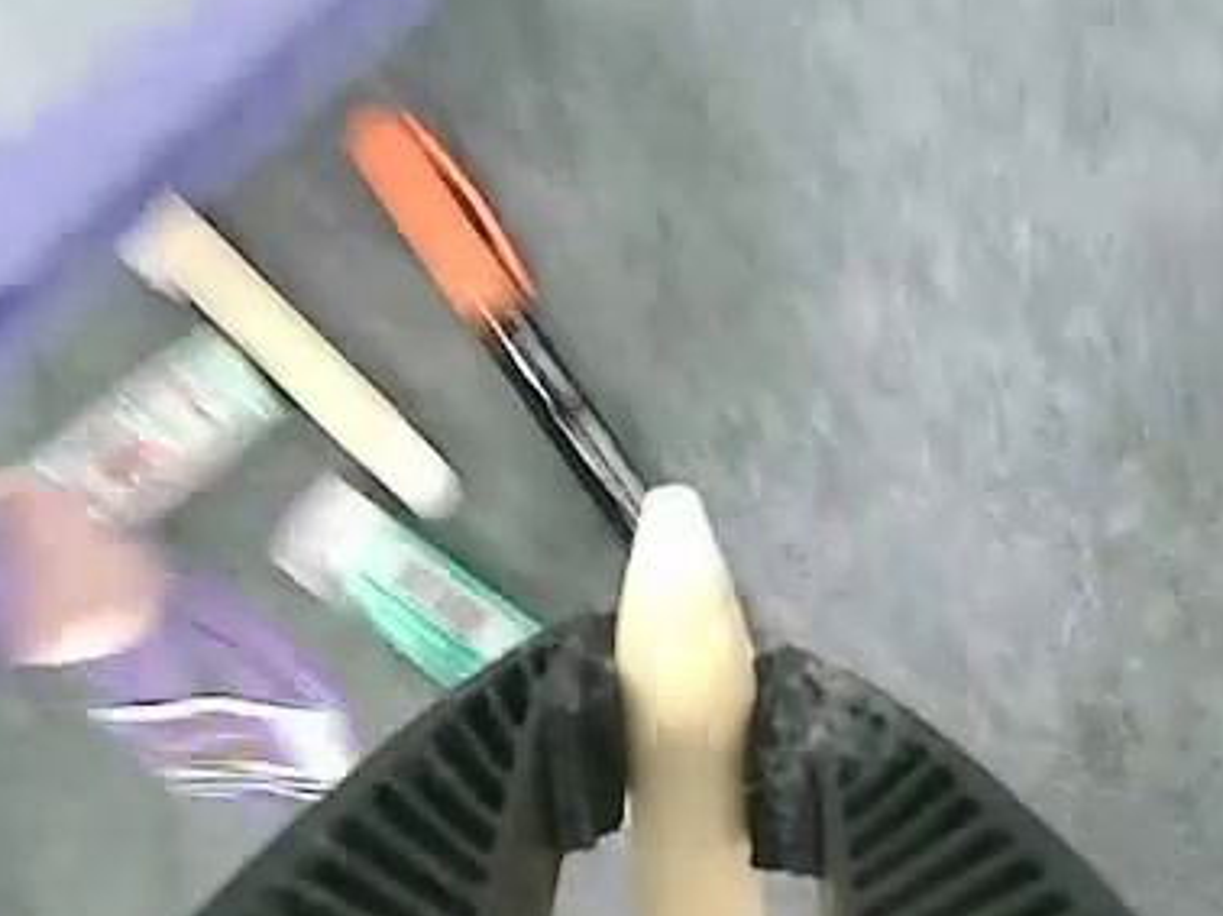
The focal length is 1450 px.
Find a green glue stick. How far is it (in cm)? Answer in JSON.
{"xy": [412, 590], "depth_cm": 28.5}
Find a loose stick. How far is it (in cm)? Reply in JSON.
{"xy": [292, 357], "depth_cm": 28.2}
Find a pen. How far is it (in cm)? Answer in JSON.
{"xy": [506, 328], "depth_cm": 28.8}
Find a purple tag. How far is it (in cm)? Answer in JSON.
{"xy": [215, 713], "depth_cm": 28.0}
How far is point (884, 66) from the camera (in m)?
0.302
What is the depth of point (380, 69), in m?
0.293
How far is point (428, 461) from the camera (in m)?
0.286
